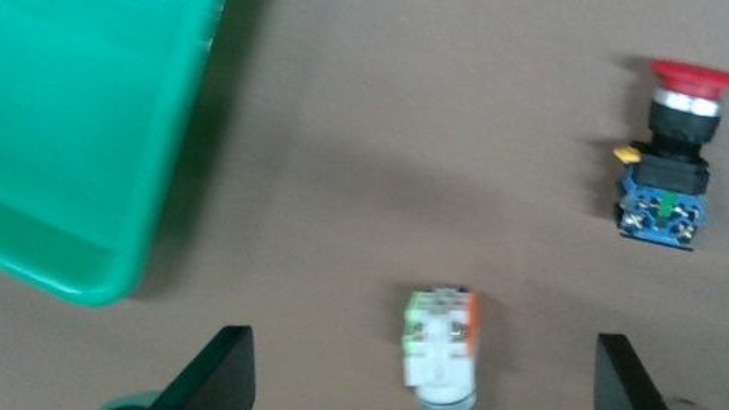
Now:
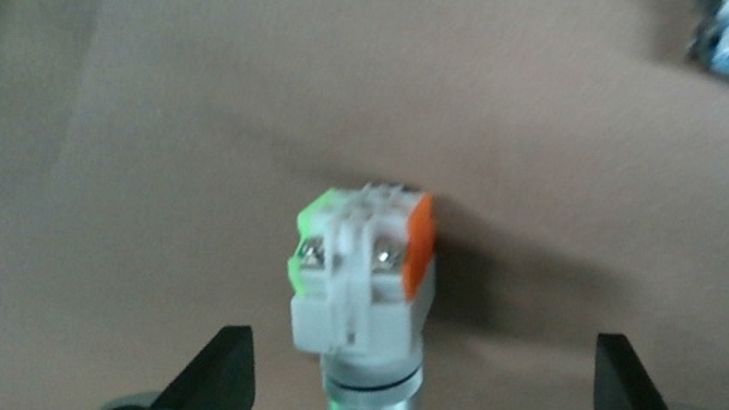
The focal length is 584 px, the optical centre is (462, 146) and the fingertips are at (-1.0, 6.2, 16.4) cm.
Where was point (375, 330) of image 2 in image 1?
[451, 372]
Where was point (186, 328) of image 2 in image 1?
[324, 373]
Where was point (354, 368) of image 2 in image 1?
[439, 394]
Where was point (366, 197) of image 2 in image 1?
[440, 297]
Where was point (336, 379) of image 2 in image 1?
[427, 399]
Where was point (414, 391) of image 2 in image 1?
[471, 405]
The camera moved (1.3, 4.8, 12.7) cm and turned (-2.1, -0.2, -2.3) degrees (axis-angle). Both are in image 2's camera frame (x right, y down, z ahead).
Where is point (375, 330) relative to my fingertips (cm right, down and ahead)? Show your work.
Match in image 1: (451, 372)
Lens distortion: small
Without the rotation = (451, 372) rotated by (2.1, 0.2, 2.3) degrees = (445, 347)
Disparity in x = 445 - 375 = 70 px
Pixels from centre = 445 - 462 = -17 px
Depth = (focal length * move right - pixels from centre * move ahead) / disparity = (584 * 1.3 - (-17) * 12.7) / 70 = (759.2 - (-215.9)) / 70 = 975.1 / 70 = 13.9 cm
Right of the camera = (x - centre x) * depth / focal length = (375 - 462) * 13.9 / 584 = -2.1 cm
Down from the camera = (y - centre y) * depth / focal length = (330 - 146) * 13.9 / 584 = 4.4 cm
From the fingertips = (right, down, depth) - fingertips = (-2.1, 4.4, 13.9) - (-1.0, 6.2, 16.4) = (-1.1, -1.8, -2.5) cm
Between the fingers? no
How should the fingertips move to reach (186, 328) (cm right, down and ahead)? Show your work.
Match in image 1: (324, 373)
Lens distortion: small
Without the rotation = (324, 373) rotated by (2.1, 0.2, 2.3) degrees = (320, 343)
Disparity in x = 320 - 186 = 134 px
Pixels from centre = 320 - 462 = -142 px
Depth = (focal length * move right - pixels from centre * move ahead) / disparity = (584 * 1.3 - (-142) * 12.7) / 134 = (759.2 - (-1803.4)) / 134 = 2562.6 / 134 = 19.1 cm
Right of the camera = (x - centre x) * depth / focal length = (186 - 462) * 19.1 / 584 = -9.0 cm
Down from the camera = (y - centre y) * depth / focal length = (328 - 146) * 19.1 / 584 = 6.0 cm
From the fingertips = (right, down, depth) - fingertips = (-9.0, 6.0, 19.1) - (-1.0, 6.2, 16.4) = (-8.0, -0.2, 2.7) cm
Between the fingers? no
